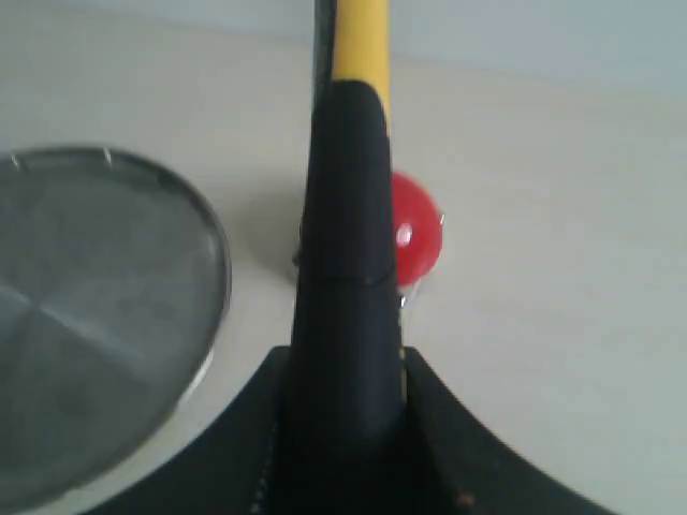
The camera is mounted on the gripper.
**is the surface at (56, 91) closer than 80cm to the camera
A. Yes B. No**
A

**In the actual world, the surface at (282, 270) is how far from the surface at (643, 294)?
A. 24.2cm B. 107.8cm C. 51.1cm**
A

**Range to the surface at (643, 294)?
A. 50.9cm B. 35.4cm**
B

**If you measured straight from the surface at (56, 91) to the surface at (76, 73) with a ruler, what would you get?
A. 5.6cm B. 2.6cm C. 1.2cm D. 0.5cm**
B

**How far off is the surface at (282, 270) from whoever took this picture?
A. 12.3cm B. 21.2cm C. 36.8cm D. 7.1cm**
C

